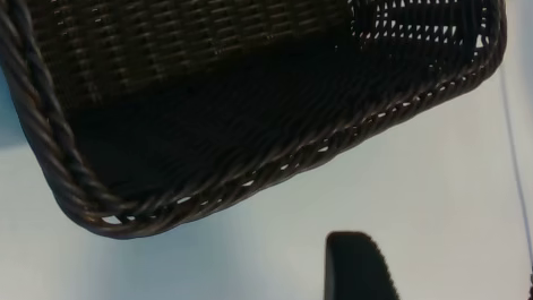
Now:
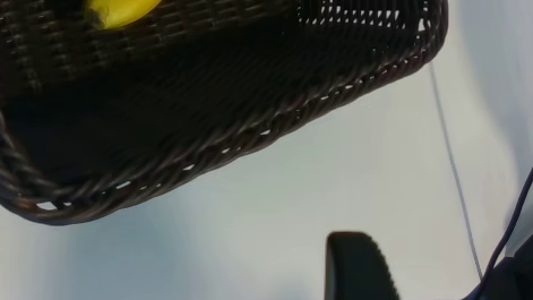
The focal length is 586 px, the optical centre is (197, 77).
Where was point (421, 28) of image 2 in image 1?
[479, 45]
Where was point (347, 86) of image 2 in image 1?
[405, 103]
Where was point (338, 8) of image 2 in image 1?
[393, 22]
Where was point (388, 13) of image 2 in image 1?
[445, 28]
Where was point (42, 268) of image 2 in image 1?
[98, 276]
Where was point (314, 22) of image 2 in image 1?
[367, 36]
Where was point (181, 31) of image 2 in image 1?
[235, 44]
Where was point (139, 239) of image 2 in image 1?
[191, 250]
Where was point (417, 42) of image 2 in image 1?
[474, 59]
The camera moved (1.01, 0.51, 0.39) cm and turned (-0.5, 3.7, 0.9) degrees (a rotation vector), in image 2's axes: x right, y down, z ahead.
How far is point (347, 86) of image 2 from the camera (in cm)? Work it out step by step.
Match in image 1: (405, 103)
Lens distortion: small
Corrected for the turn = (405, 103) rotated by (0.5, -3.7, -0.9) degrees = (364, 94)
Shift in x = 364 - 347 = 17 px
Pixels from centre = 364 - 197 = 167 px
Depth = (focal length * move right - pixels from centre * move ahead) / shift = (586 * 1.01 - 167 * 0.39) / 17 = (591.86 - 65.13) / 17 = 526.73 / 17 = 31.0 cm
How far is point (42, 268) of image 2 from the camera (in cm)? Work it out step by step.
Match in image 1: (98, 276)
Lens distortion: small
Corrected for the turn = (98, 276) rotated by (0.5, -3.7, -0.9) degrees = (62, 275)
Shift in x = 62 - 42 = 20 px
Pixels from centre = 62 - 197 = -135 px
Depth = (focal length * move right - pixels from centre * move ahead) / shift = (586 * 1.01 - (-135) * 0.39) / 20 = (591.86 - (-52.65)) / 20 = 644.51 / 20 = 32.2 cm
